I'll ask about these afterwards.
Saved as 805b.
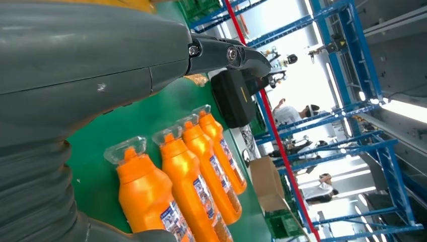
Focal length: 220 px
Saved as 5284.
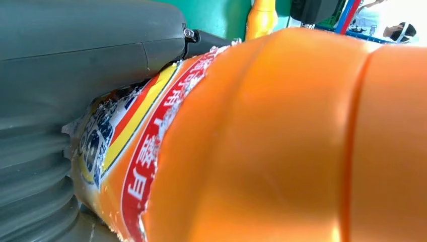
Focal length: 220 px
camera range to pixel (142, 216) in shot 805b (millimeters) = 278
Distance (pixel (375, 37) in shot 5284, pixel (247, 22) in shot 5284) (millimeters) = 2186
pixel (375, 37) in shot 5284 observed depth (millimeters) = 2052
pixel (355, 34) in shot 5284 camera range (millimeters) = 2080
